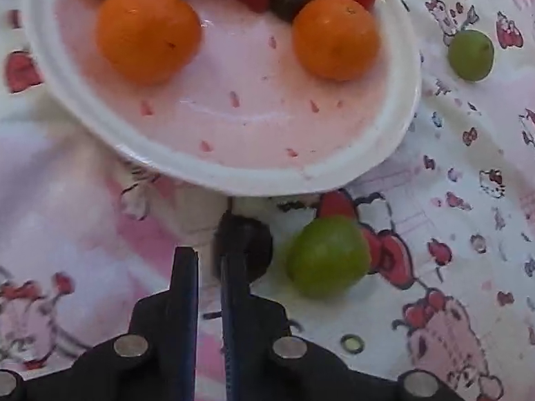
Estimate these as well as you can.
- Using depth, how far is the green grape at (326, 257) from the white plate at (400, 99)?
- approximately 9 centimeters
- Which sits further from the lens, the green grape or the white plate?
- the white plate
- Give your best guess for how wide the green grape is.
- approximately 3 centimeters
